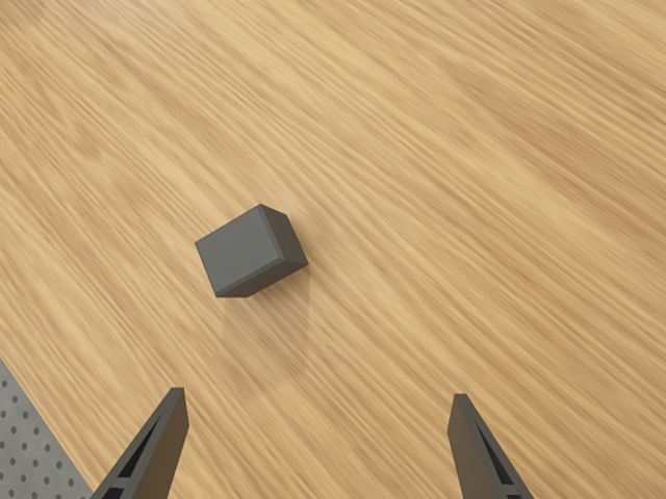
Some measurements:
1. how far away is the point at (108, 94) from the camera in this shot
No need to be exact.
~24cm
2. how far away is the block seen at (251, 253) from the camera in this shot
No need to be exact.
~17cm
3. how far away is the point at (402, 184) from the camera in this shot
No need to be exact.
~18cm
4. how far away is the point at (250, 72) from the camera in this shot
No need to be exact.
~21cm
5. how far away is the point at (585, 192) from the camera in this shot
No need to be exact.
~16cm
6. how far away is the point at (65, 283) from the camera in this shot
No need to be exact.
~23cm
